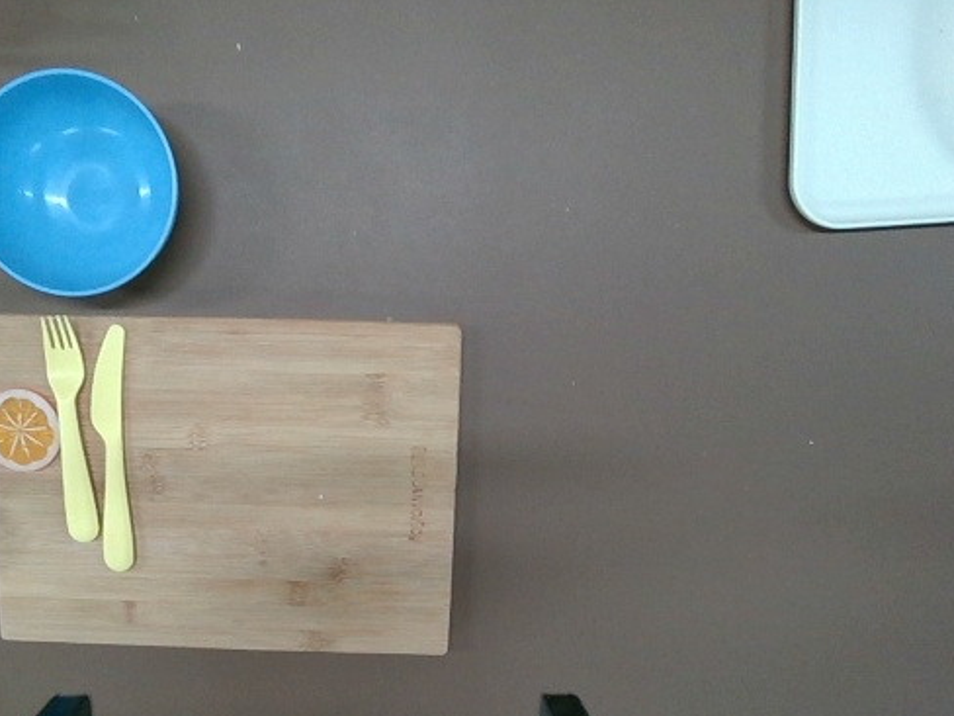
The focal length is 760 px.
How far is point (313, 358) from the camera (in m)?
0.514
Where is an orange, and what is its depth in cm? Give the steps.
Pixel: (18, 417)
Edges: (19, 390), (19, 470)
Span in the image = 470 - 390 = 80 px
True span ≈ 5.7 cm
Depth = focal length · true span / span in the image = 760 · 5.7 / 80 = 54.1 cm
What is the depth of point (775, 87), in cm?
49.1
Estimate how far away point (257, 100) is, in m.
0.500
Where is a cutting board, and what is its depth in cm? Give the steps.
Pixel: (292, 445)
Edges: (222, 646), (231, 320)
Span in the image = √((231 - 222)² + (646 - 320)²) = 326 px
True span ≈ 23.6 cm
Depth = focal length · true span / span in the image = 760 · 23.6 / 326 = 55.0 cm
